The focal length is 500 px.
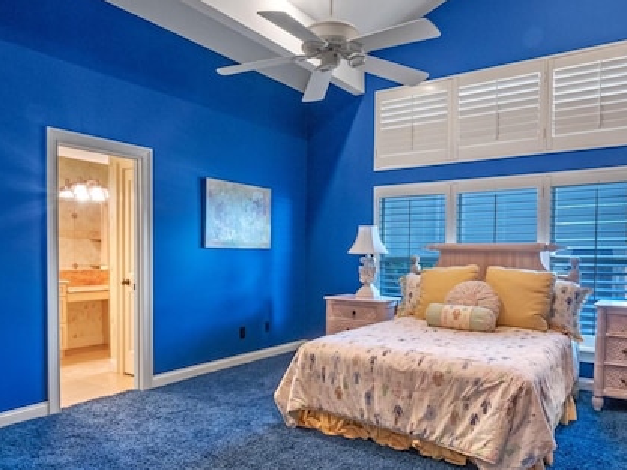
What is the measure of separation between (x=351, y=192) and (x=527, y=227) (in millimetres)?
1864

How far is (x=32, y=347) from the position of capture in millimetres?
3370

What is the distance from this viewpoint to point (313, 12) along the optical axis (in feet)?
14.7

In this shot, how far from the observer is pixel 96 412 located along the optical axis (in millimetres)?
3498

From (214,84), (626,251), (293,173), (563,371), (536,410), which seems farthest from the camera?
(293,173)

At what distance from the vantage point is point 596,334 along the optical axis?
3.77 meters

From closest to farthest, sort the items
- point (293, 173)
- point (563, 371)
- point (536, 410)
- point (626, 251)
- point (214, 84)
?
point (536, 410)
point (563, 371)
point (626, 251)
point (214, 84)
point (293, 173)

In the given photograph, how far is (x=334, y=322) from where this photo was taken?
186 inches

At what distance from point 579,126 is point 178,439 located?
3.92 m

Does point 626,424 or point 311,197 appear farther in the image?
point 311,197

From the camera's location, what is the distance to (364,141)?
5377mm

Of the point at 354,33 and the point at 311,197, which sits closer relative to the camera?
the point at 354,33

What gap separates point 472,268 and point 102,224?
4585 millimetres

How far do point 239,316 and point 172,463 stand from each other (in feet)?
7.94

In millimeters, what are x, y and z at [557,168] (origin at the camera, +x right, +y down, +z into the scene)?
(2078, -561, 4298)

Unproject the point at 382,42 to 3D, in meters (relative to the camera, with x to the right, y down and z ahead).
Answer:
(0.37, -1.04, 2.74)

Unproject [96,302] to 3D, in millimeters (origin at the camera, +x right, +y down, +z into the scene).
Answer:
(-2680, 840, 6057)

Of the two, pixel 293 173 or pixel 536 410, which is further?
pixel 293 173

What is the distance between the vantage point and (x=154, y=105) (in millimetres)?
4222

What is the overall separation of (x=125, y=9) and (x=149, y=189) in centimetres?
140

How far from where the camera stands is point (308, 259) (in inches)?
231

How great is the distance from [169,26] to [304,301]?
322 centimetres

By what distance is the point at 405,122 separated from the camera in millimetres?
5104
